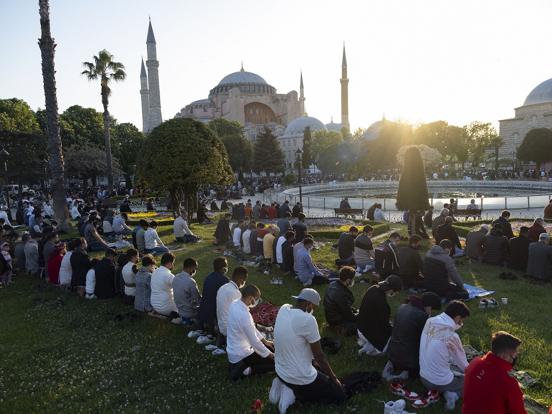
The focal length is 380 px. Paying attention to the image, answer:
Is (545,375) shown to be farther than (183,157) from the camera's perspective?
No

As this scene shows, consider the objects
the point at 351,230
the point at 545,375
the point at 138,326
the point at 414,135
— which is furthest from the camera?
the point at 414,135

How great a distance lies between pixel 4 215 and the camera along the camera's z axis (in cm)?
1612

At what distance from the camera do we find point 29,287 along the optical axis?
8991mm

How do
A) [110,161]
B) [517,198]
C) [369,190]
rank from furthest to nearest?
[369,190] → [110,161] → [517,198]

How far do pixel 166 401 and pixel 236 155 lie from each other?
46023 mm

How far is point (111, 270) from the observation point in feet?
25.2

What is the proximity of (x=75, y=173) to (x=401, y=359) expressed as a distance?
123ft

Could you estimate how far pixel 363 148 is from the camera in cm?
5067

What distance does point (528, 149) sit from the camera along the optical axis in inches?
1840

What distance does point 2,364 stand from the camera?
5.26m

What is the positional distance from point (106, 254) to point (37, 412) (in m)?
3.76

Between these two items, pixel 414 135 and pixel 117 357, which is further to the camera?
pixel 414 135

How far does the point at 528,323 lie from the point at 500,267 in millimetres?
3489

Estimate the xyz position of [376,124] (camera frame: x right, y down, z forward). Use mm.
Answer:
(14040, -11454, 53264)

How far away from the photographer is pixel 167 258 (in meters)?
6.25

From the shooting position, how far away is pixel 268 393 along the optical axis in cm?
434

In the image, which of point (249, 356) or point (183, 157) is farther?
point (183, 157)

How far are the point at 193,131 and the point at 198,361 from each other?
12005 millimetres

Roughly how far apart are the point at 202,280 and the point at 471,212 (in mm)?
12955

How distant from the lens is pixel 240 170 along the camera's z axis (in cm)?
4941

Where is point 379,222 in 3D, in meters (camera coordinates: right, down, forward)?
(4.22, 0.64, 15.57)

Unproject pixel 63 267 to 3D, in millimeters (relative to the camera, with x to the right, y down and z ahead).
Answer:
(-4622, 1326, 8349)
